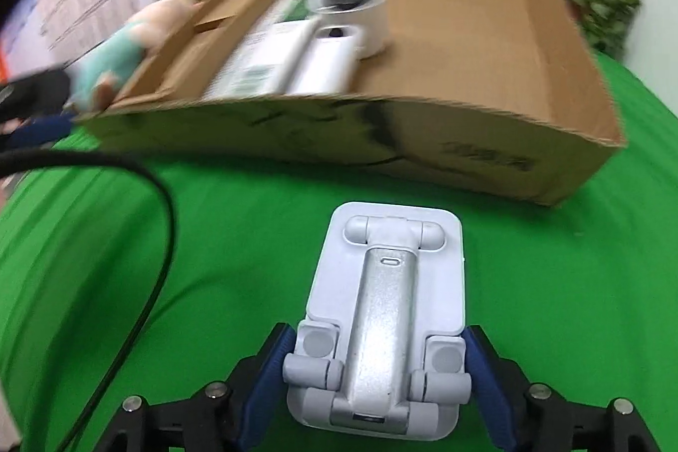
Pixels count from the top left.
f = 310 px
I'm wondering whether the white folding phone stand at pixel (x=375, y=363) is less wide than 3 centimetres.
no
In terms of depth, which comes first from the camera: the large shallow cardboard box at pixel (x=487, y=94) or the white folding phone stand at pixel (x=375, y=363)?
white folding phone stand
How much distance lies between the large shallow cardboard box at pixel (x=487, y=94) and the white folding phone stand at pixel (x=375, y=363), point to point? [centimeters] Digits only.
20.4
